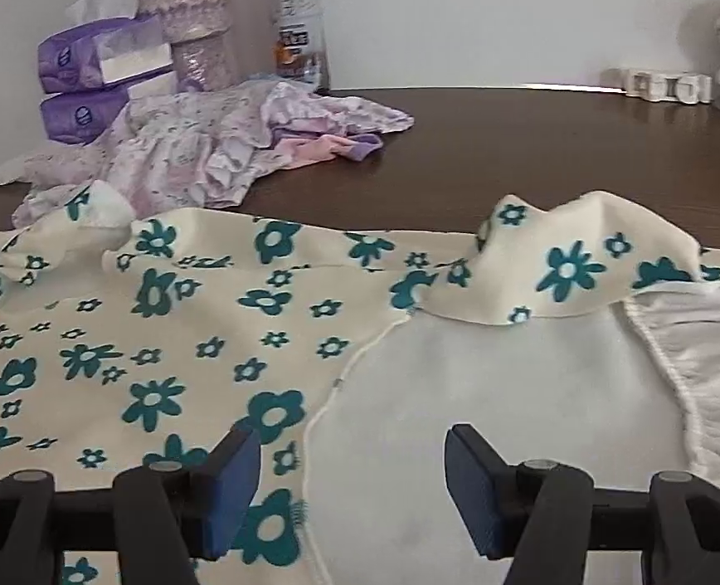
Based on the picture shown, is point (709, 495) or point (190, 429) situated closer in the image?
point (709, 495)

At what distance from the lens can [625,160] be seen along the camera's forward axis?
46.2cm

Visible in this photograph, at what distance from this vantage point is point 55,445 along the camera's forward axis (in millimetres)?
234

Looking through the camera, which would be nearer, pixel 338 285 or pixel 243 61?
pixel 338 285

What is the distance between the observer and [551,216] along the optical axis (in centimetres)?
27.1

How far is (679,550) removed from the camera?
0.065m

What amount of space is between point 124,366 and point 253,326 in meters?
0.065

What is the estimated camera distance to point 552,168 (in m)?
0.457

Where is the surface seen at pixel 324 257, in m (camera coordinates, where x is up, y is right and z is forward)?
(0.019, -0.019, 0.335)

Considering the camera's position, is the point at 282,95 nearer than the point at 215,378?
No

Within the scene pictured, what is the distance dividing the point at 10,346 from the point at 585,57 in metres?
0.648

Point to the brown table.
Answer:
(601, 158)

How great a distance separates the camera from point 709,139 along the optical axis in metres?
0.492

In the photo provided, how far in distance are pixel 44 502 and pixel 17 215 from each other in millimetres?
479

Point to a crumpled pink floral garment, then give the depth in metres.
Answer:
(221, 134), 0.495 metres

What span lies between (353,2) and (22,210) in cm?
45.6

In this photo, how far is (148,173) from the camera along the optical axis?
0.453 metres

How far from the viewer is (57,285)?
360 mm

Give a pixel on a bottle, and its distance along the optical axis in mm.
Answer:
(296,10), 664 mm

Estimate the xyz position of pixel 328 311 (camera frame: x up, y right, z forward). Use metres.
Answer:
(-0.009, -0.015, 0.302)
